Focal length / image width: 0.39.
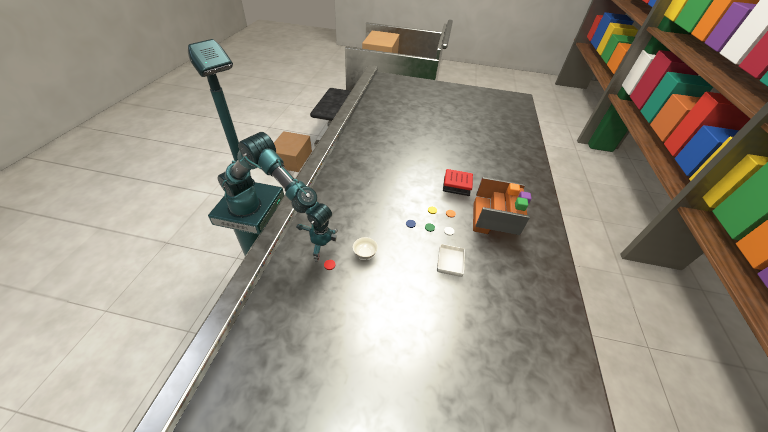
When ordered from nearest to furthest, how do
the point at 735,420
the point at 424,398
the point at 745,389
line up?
the point at 424,398 → the point at 735,420 → the point at 745,389

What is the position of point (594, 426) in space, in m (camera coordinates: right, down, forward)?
(0.710, 0.710, 1.081)

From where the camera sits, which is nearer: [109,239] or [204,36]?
[109,239]

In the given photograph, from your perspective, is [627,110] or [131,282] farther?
[627,110]

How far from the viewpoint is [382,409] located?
1.08 m

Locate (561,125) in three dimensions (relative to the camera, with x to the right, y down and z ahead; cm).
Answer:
(232.8, -118.7, 420.5)

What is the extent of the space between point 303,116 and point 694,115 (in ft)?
12.14

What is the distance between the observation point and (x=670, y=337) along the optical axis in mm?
2231

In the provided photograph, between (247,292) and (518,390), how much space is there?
3.591ft

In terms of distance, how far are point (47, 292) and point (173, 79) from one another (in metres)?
3.40

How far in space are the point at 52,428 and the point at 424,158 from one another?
252.6 cm

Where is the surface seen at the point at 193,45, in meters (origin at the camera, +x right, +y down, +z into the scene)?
(-0.776, -0.695, 1.307)

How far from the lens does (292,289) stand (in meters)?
1.37

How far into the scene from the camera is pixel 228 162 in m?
3.28

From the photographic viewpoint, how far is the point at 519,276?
1486 millimetres

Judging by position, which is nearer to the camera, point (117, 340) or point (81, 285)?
point (117, 340)

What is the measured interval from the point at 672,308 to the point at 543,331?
1868 mm

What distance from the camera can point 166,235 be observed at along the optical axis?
259.5cm

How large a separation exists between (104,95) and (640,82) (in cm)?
580.9

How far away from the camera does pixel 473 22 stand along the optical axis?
200.00 inches

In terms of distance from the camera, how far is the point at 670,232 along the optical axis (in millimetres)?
2404

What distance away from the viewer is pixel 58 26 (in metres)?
3.22

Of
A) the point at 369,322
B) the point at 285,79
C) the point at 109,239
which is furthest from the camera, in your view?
the point at 285,79
